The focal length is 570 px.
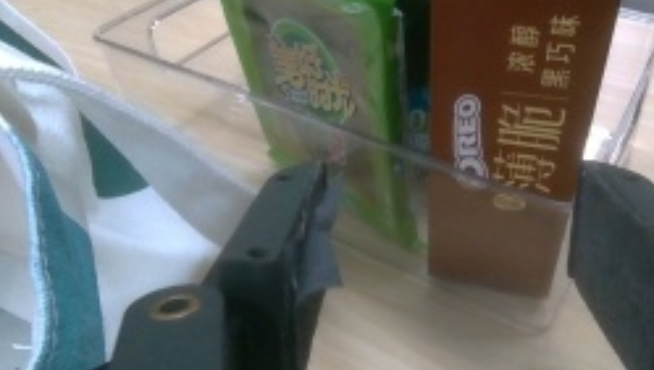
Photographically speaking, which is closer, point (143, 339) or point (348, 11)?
point (143, 339)

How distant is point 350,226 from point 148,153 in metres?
0.134

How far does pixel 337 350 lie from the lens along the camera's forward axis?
0.245m

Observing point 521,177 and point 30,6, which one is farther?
point 30,6

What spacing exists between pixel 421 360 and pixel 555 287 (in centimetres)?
6.4

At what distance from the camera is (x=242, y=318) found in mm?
73

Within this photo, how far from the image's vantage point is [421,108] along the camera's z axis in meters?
0.221

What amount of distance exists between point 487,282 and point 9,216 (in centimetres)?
23.3

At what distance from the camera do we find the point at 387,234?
0.267m

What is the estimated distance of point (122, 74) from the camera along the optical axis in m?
0.315

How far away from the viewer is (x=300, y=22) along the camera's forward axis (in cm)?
21.8

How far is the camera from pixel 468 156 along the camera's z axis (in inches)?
7.90

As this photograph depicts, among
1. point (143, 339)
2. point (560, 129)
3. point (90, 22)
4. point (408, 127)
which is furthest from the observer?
point (90, 22)

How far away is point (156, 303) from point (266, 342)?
0.046 ft

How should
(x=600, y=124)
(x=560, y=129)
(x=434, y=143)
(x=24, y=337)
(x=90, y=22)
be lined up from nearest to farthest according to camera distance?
(x=560, y=129) → (x=434, y=143) → (x=24, y=337) → (x=600, y=124) → (x=90, y=22)

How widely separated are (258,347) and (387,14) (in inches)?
5.25

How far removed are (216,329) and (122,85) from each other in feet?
0.958

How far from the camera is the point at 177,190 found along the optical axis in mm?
176

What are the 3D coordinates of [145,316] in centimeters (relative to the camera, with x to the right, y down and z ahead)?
(-2.0, 1.5, 6.8)

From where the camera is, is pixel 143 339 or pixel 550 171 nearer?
pixel 143 339

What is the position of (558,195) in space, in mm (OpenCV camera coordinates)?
(84, 4, 198)

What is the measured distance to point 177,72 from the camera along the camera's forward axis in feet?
0.896

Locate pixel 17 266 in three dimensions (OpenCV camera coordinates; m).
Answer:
(-0.140, 0.037, 0.280)
